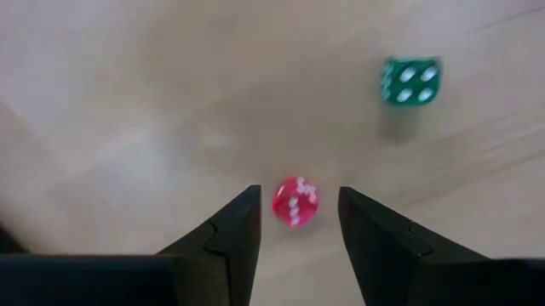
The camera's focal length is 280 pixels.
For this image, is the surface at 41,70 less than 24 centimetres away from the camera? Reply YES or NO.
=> YES
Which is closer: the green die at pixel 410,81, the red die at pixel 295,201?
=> The green die
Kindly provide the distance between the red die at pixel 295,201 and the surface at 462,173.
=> 6.5 centimetres
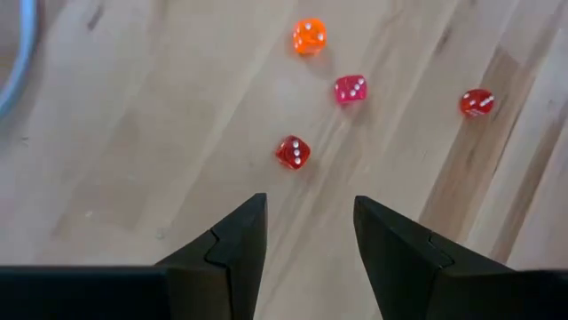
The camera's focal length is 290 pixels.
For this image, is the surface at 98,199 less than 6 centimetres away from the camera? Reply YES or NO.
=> NO
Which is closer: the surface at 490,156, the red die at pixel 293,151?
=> The red die at pixel 293,151
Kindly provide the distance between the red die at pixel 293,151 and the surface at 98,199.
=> 9.6 centimetres
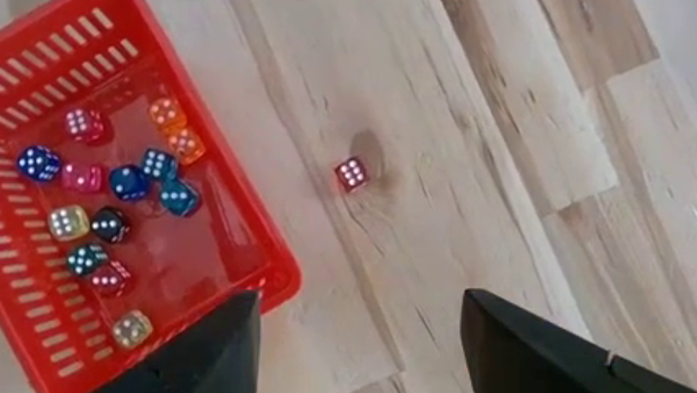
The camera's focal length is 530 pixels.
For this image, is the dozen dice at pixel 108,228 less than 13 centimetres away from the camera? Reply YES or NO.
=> NO
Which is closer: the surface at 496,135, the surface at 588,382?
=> The surface at 588,382
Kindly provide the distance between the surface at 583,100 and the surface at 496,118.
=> 4.4 centimetres
